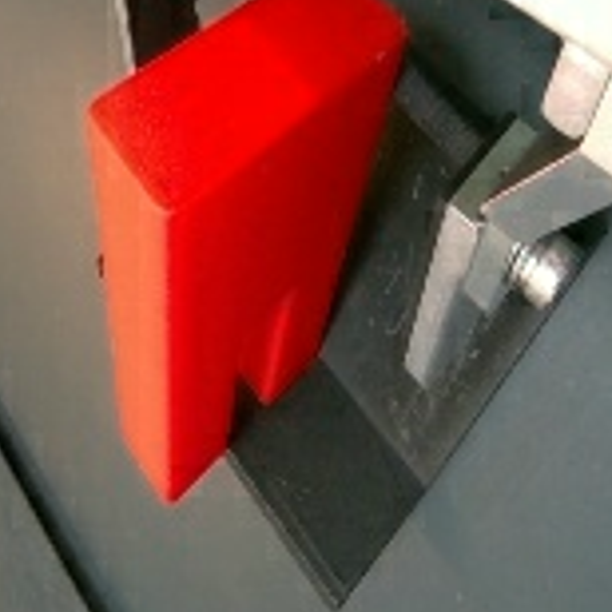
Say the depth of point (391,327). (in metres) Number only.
0.198
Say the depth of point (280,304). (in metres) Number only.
0.162
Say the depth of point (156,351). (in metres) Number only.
0.129
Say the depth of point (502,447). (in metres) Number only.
0.192
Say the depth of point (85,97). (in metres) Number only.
0.261
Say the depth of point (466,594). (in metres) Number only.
0.201
